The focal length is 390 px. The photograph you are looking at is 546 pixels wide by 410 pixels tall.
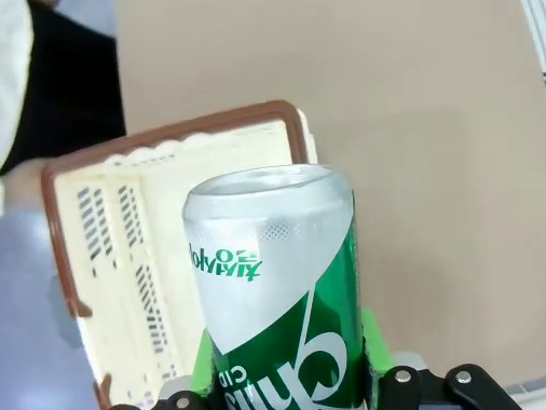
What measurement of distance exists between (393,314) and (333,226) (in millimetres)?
435

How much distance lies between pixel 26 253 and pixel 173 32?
131.6 cm

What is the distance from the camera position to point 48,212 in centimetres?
33.2

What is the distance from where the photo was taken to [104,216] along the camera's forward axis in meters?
0.417

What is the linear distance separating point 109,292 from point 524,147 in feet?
1.805

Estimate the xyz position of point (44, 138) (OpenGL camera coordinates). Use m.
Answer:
(-0.374, 0.114, -0.565)

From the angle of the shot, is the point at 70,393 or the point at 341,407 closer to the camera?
the point at 341,407

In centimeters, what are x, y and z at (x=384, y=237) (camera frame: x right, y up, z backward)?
(14.3, -4.1, -48.7)

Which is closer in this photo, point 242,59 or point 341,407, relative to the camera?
point 341,407

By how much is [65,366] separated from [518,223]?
1680mm

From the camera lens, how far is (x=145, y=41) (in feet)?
1.712

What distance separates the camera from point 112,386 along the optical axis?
0.359m

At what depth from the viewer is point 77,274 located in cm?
34.8

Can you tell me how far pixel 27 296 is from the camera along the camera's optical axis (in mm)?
1409

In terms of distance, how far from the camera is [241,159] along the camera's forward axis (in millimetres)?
501

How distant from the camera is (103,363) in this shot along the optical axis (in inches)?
13.87

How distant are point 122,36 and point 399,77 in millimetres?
403

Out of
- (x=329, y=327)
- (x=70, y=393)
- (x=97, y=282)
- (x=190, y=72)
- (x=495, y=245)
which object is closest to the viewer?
(x=329, y=327)

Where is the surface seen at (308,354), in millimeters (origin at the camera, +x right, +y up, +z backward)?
(10, -41, -103)

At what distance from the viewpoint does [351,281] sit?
11.1 cm

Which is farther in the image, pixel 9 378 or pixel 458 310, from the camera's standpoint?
pixel 9 378

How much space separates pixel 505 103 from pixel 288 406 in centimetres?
50.2

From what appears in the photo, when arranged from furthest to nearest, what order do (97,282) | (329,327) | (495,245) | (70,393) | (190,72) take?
(70,393)
(190,72)
(495,245)
(97,282)
(329,327)
